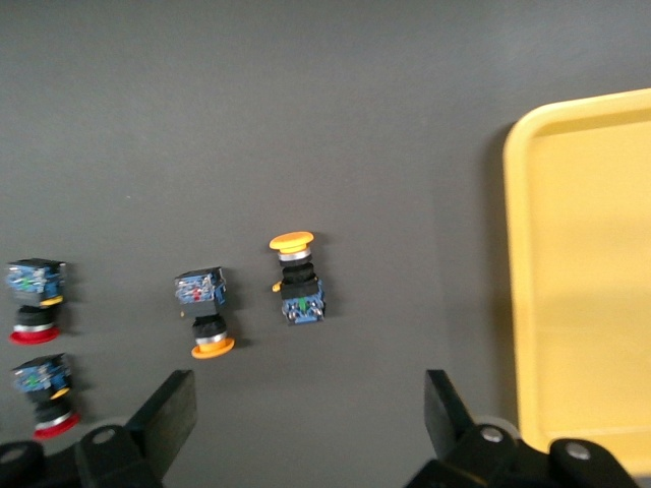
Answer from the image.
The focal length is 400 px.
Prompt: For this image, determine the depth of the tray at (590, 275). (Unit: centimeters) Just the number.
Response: 34.5

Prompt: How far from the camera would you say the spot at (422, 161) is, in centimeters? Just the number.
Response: 34.1

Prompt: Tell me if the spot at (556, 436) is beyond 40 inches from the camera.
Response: No.

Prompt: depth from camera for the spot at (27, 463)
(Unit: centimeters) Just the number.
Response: 9.5

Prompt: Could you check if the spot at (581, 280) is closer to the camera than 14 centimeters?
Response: No.

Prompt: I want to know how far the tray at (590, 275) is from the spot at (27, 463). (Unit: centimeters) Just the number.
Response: 39.5

